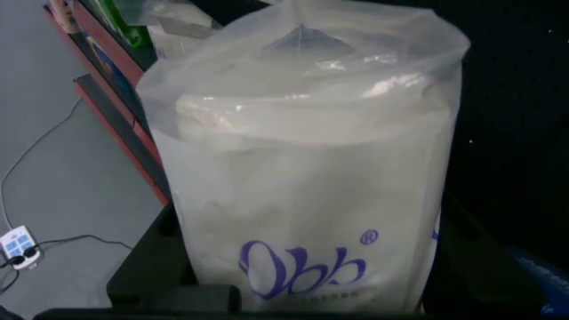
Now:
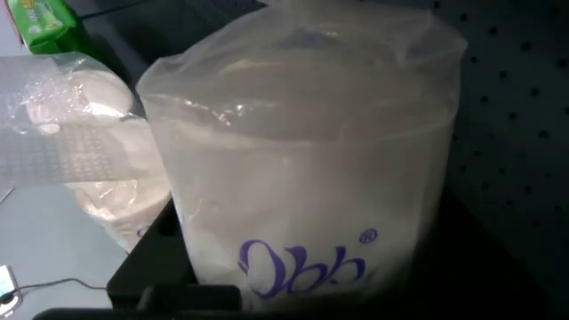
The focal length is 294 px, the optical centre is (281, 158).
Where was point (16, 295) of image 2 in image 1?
[38, 250]
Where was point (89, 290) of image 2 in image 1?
[106, 245]
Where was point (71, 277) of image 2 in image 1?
[88, 234]
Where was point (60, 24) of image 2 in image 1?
out of view
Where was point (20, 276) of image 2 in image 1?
[37, 234]
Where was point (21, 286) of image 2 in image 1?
[41, 242]
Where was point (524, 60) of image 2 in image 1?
out of view
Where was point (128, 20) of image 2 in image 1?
out of view
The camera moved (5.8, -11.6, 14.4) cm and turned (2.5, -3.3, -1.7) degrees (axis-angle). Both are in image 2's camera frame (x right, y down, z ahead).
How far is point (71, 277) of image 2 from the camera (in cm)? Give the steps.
Match in image 1: (88, 234)
Lens distortion: small
Without the rotation = (88, 234) rotated by (-2.5, 3.3, 1.7) degrees = (107, 239)
Parallax in y = 239 - 277 = -38 px
Pixels from centre = 239 - 158 = 81 px
Depth = (focal length · move down - pixels from centre · move ahead) / parallax = (294 · (-11.6) - 81 · 14.4) / (-38) = (-3410.4 - 1166.4) / (-38) = -4576.8 / (-38) = 120.4 cm
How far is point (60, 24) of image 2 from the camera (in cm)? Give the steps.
Match in image 1: out of view, so can't triangulate
Depth by eye ≈ 40.8 cm
